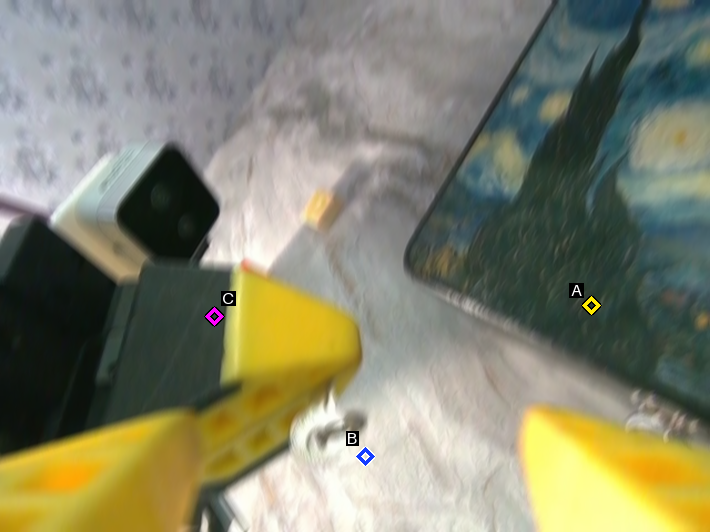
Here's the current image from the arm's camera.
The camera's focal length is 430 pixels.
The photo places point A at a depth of 15.2 centimeters.
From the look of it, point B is 27.7 centimeters from the camera.
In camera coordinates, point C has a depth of 11.3 centimeters.
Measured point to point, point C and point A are 12.6 centimeters apart.
